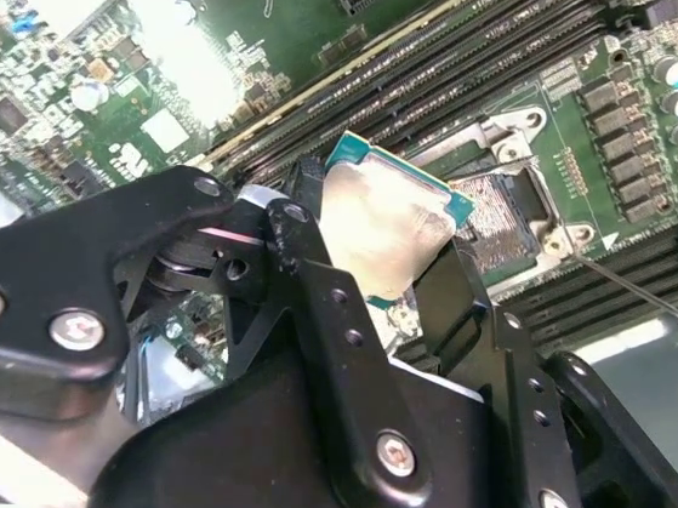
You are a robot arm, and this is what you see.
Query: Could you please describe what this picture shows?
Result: A robotic gripper is holding a processor chip above a circuit board with an open socket and rows of long slots.
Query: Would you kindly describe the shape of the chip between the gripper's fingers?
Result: It is a flat, roughly square piece.
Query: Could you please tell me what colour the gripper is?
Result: Mostly black.
Query: what depth is the spot at pixel x=180, y=66 at
Answer in a sentence.
Result: The estimated depth of the spot at pixel x=180, y=66 from the camera is 16.4 cm.
Query: What's the additional depth of the thin metal lever located at x=641, y=289 compared with the cpu located at x=392, y=216? Answer in a sentence.
Result: Measured from the camera, the thin metal lever located at x=641, y=289 sits behind the cpu located at x=392, y=216 by 5.9 cm.
Query: the depth at the spot at pixel x=631, y=96? Answer in a sentence.
Result: The z-distance from the camera to the spot at pixel x=631, y=96 is 16.2 cm.
